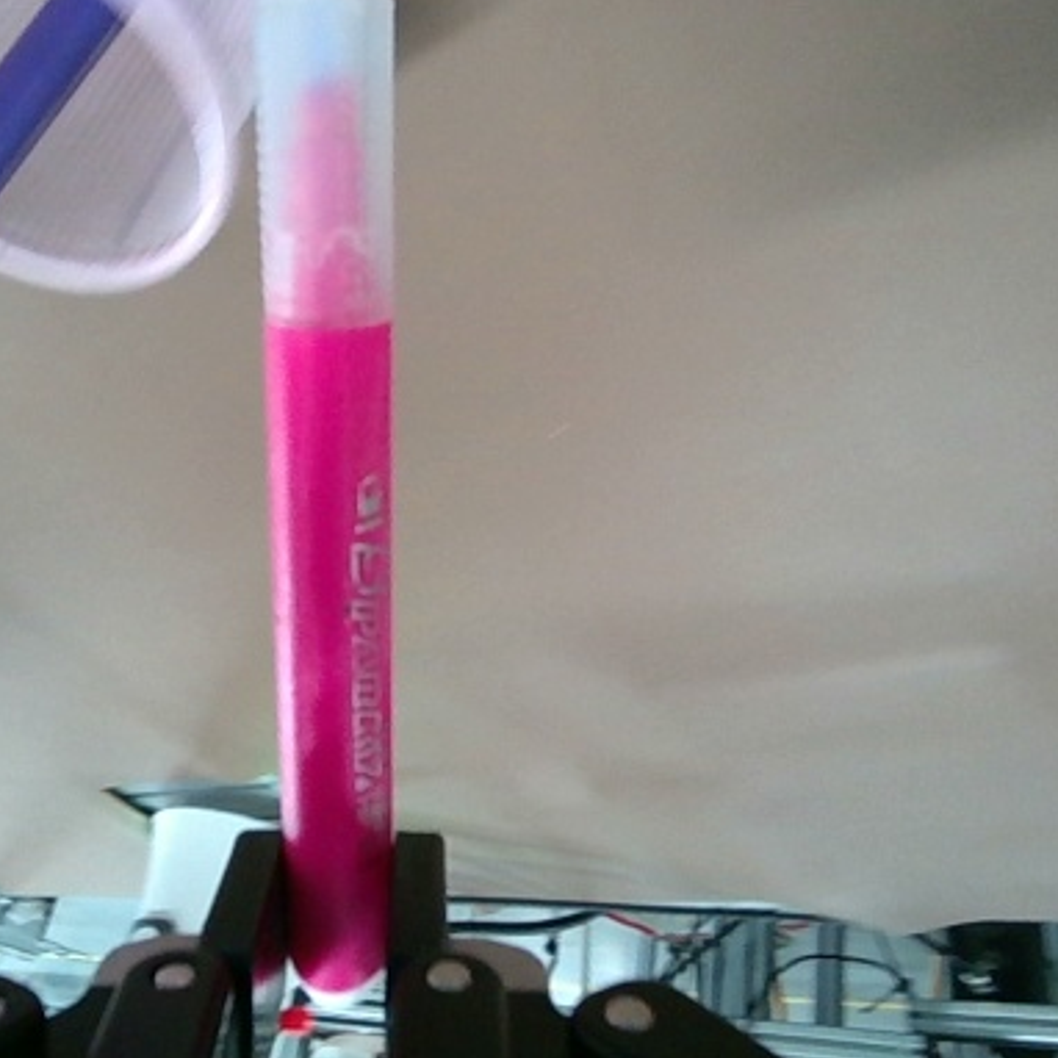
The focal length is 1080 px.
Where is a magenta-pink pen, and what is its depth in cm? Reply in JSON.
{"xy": [328, 34], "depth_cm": 11.3}
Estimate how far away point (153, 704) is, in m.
0.70
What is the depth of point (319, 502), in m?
0.13
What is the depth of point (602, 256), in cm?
32.7
